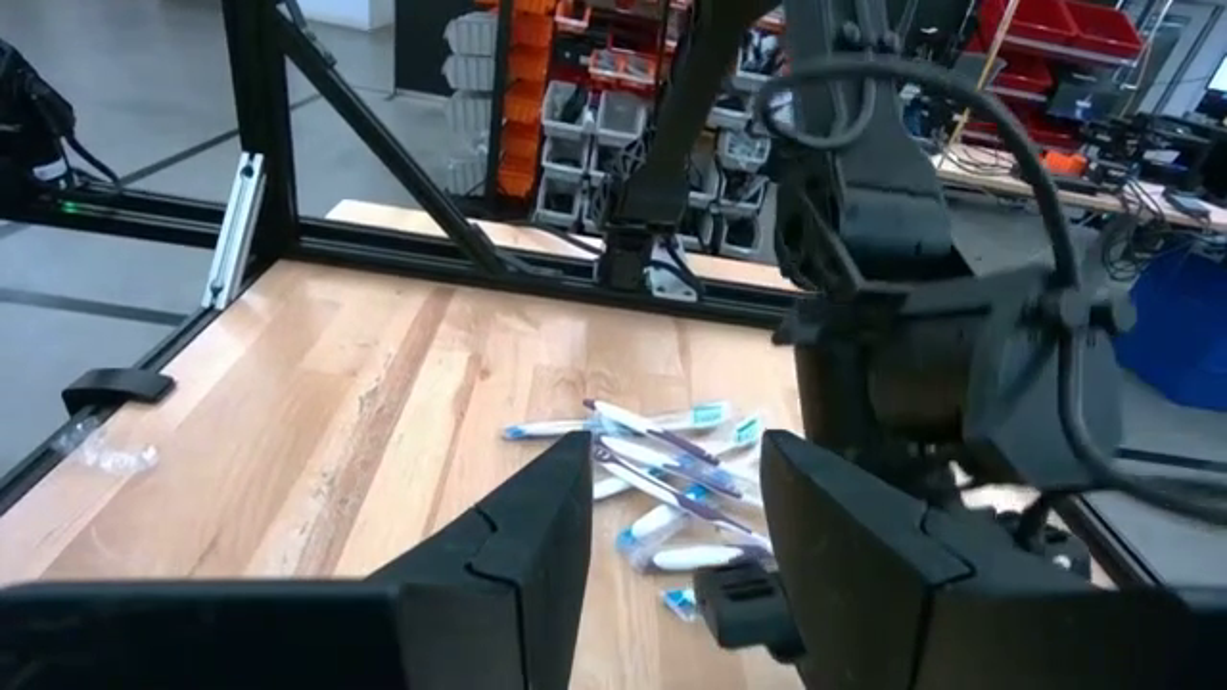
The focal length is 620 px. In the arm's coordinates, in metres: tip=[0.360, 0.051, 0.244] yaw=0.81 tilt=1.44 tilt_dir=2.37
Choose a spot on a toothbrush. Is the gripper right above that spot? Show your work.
Toothbrush: pixel (704, 414)
Spot straight below the gripper: below the image
Error right in the image ≈ 0.094 m
Error up in the image ≈ 0.352 m
Image right, in the arm's axes = (cos(yaw), sin(yaw)) = (cos(0.81), sin(0.81)) = (0.689, 0.724)
Image up, in the arm's axes = (-sin(yaw), cos(yaw)) = (-0.724, 0.689)
Move = error right × image right + error up × image up = 0.094 × (0.689, 0.724) + 0.352 × (-0.724, 0.689) = (-0.190, 0.311) m
New position = tip + move = (0.360, 0.051) + (-0.190, 0.311) = (0.170, 0.362) m
Length of the move = √((-0.190)² + 0.311²) = 0.364 m
Lined up (within 0.02 m)? 0.364 ≥ 0.02, so no
